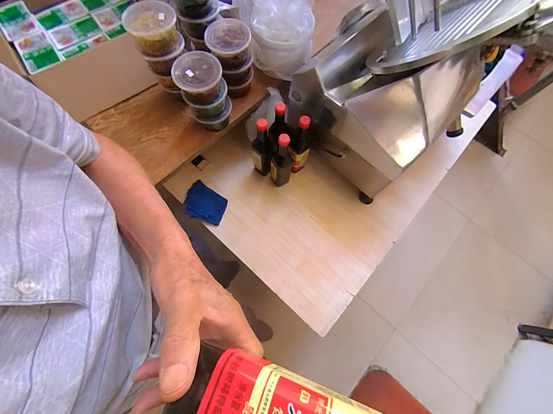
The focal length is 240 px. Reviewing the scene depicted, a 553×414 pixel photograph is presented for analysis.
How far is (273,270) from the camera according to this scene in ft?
2.56

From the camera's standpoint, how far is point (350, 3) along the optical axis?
749 millimetres

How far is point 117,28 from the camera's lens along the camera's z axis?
2.479ft

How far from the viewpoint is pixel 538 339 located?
3.789 ft

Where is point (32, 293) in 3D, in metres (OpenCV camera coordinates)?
(-0.168, 0.060, 0.163)

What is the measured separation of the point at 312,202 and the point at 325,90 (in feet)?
1.19

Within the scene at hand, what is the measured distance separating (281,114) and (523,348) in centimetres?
162.9

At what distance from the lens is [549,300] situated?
1287 millimetres

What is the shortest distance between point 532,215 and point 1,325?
7.476 feet

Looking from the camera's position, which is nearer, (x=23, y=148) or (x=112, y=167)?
(x=23, y=148)

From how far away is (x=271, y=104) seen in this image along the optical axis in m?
0.78

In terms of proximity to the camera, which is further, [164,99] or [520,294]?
[520,294]

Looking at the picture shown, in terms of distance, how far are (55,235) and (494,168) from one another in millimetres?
2232

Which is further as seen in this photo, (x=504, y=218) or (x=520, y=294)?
(x=504, y=218)

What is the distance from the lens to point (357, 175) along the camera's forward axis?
2.569 feet

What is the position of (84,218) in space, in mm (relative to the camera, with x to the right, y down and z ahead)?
(-181, 11, 224)

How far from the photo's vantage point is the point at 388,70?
0.51m

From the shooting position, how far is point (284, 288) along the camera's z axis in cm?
75.6

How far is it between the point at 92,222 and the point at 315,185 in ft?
2.35

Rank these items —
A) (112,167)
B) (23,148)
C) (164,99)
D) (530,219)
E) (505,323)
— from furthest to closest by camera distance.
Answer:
(530,219) > (505,323) > (164,99) > (112,167) > (23,148)

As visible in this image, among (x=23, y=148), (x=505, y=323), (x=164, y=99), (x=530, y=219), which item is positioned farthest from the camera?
(x=530, y=219)

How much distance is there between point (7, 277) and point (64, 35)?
3.227 feet

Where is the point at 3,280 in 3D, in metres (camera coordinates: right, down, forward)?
(-0.174, 0.047, 0.151)
